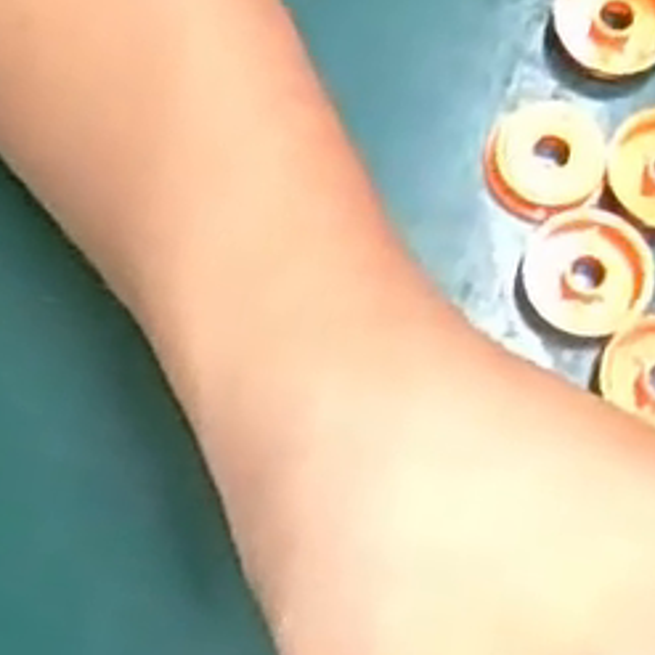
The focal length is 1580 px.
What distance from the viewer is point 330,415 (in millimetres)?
240

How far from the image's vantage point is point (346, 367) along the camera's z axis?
24.4 cm

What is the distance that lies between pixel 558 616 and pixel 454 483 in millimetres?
23

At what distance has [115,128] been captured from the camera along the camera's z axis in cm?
26.5

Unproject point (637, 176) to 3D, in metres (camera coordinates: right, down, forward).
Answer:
(0.065, -0.032, 0.335)

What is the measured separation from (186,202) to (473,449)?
0.206 ft

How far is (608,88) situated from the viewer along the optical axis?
0.345 metres

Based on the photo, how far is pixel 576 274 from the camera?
33.2 cm

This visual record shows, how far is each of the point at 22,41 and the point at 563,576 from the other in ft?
0.419

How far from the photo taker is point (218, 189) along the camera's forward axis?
25.8cm

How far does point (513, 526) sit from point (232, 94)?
8.6 cm

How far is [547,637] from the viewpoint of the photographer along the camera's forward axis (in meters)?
0.227

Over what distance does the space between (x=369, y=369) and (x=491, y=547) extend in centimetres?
3.3

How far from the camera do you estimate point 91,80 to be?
0.871 ft

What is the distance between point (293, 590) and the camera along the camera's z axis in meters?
0.239

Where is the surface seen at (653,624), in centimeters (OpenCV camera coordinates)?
(4.4, 4.0, 22.4)

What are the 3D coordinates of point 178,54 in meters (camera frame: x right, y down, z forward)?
(-0.025, -0.046, 0.264)

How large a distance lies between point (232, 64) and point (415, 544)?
0.088 meters
